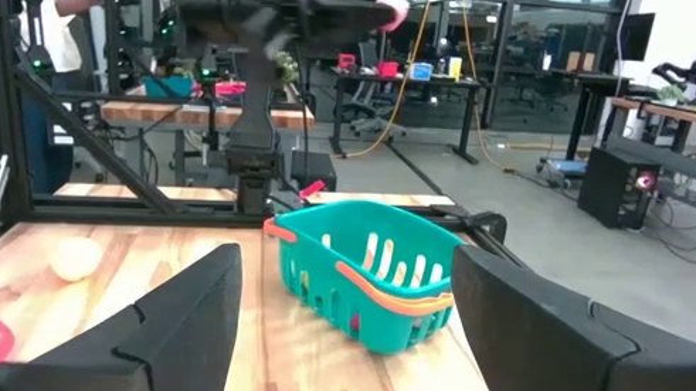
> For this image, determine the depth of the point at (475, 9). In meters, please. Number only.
4.7
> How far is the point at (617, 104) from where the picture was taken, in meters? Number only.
3.5
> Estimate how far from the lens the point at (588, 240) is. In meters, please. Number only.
3.2
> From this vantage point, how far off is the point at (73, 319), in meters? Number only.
0.5
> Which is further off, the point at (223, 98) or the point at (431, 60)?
point at (431, 60)
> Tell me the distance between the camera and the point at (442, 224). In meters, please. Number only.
0.8
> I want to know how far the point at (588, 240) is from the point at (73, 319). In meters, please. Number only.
3.3
